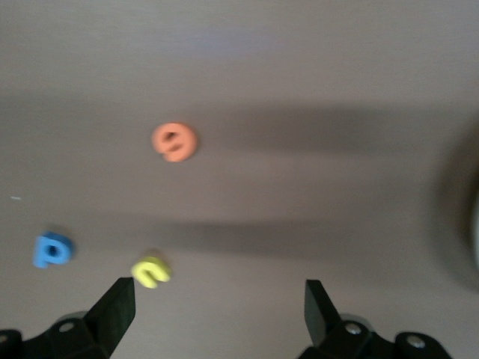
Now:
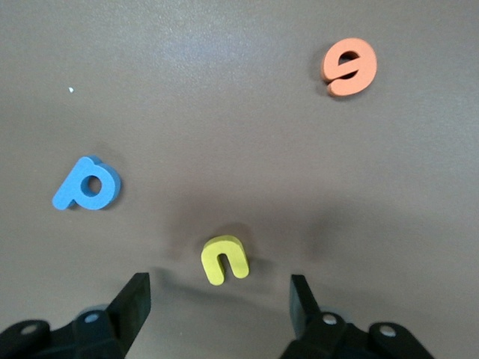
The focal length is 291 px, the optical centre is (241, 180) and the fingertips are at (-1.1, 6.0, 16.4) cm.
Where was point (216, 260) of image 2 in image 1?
[146, 274]
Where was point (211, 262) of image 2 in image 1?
[142, 277]
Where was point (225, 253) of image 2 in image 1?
[148, 270]
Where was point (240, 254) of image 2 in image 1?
[159, 268]
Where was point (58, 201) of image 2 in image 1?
[37, 264]
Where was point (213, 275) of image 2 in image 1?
[149, 283]
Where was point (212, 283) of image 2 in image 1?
[151, 288]
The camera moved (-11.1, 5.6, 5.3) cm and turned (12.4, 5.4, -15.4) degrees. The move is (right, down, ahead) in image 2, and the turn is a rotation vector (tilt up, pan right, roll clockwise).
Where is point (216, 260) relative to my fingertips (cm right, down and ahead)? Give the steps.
In image 1: (146, 274)
Lens distortion: small
With the camera's turn undone = (146, 274) rotated by (-12.4, -5.4, 15.4) degrees = (70, 317)
Disparity in x = 70 − 216 = -146 px
Pixels from centre = 70 − 241 = -171 px
Depth = (focal length × move right − pixels from centre × move ahead) ÷ disparity = (291 × (-11.1) − (-171) × 5.3) ÷ (-146) = (-3230.1 − (-906.3)) ÷ (-146) = -2323.8 ÷ (-146) = 15.9 cm
Right of the camera = (x − centre x) × depth ÷ focal length = (216 − 241) × 15.9 ÷ 291 = -1.4 cm
Down from the camera = (y − centre y) × depth ÷ focal length = (260 − 180) × 15.9 ÷ 291 = 4.4 cm
Offset = (right, down, depth) − fingertips = (-1.4, 4.4, 15.9) − (-1.1, 6.0, 16.4) = (-0.3, -1.6, -0.5) cm
Between the fingers? maybe
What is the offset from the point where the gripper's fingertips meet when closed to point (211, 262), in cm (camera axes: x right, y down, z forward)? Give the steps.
In image 1: (142, 277)
Lens distortion: small
With the camera's turn undone = (142, 277) rotated by (-12.4, -5.4, 15.4) degrees = (64, 320)
Disparity in x = 64 − 211 = -147 px
Pixels from centre = 64 − 241 = -177 px
Depth = (focal length × move right − pixels from centre × move ahead) ÷ disparity = (291 × (-11.1) − (-177) × 5.3) ÷ (-147) = (-3230.1 − (-938.1)) ÷ (-147) = -2292 ÷ (-147) = 15.6 cm
Right of the camera = (x − centre x) × depth ÷ focal length = (211 − 241) × 15.6 ÷ 291 = -1.6 cm
Down from the camera = (y − centre y) × depth ÷ focal length = (262 − 180) × 15.6 ÷ 291 = 4.4 cm
Offset = (right, down, depth) − fingertips = (-1.6, 4.4, 15.6) − (-1.1, 6.0, 16.4) = (-0.5, -1.6, -0.8) cm
Between the fingers? maybe
